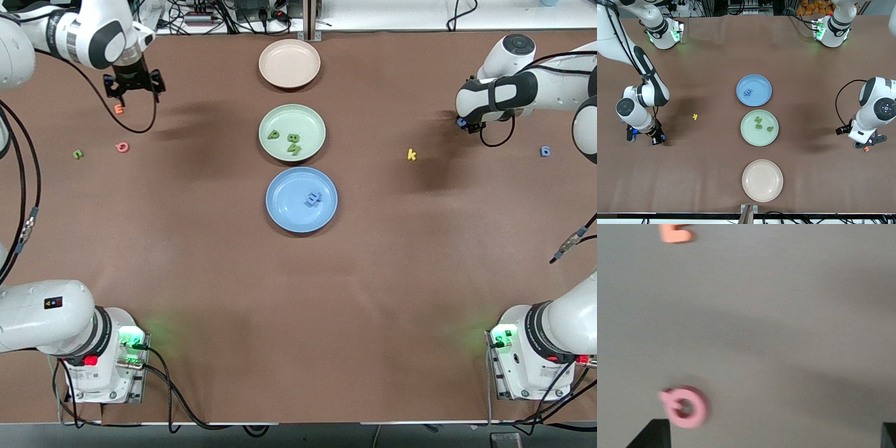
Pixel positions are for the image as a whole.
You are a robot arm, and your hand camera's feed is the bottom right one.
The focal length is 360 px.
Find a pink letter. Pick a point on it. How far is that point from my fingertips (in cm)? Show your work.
Where the fingertips would meet: pixel (776, 439), depth ≈ 16.4 cm
Pink letter: pixel (685, 406), depth ≈ 28.6 cm
Ahead = object depth - fingertip depth = 28.6 - 16.4 = 12.2 cm
Right of the fingertips ≈ -8.0 cm
Down from the fingertips ≈ 2.0 cm
Straight-line distance = sqrt(ahead^2 + right^2 + down^2) = sqrt(12.2^2 + (-8.0)^2 + 2.0^2) = 14.7 cm
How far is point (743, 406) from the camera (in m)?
0.28
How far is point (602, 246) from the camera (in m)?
0.28
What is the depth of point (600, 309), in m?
0.29
